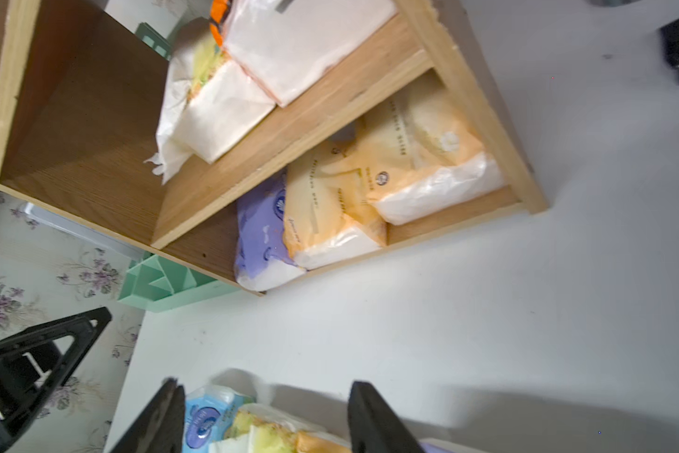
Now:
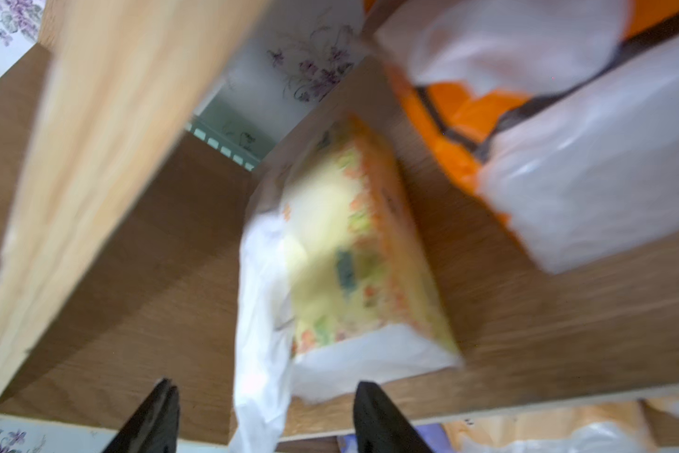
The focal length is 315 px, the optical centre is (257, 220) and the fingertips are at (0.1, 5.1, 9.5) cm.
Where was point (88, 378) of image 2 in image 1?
[57, 184]
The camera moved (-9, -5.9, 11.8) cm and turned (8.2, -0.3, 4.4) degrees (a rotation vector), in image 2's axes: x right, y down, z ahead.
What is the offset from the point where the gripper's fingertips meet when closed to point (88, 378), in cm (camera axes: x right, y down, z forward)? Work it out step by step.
Match in image 1: (57, 184)
Lens distortion: small, but non-square pixels can throw off triangulation
Estimated depth ≈ 18.0 cm
Right of the camera ≈ -9.7 cm
Down from the camera ≈ 8.5 cm
Offset = (right, down, depth) - fingertips = (-9.7, 8.5, 18.0) - (0.1, 5.1, 9.5) = (-9.8, 3.4, 8.5) cm
Would closing now pinch that exact spot? no
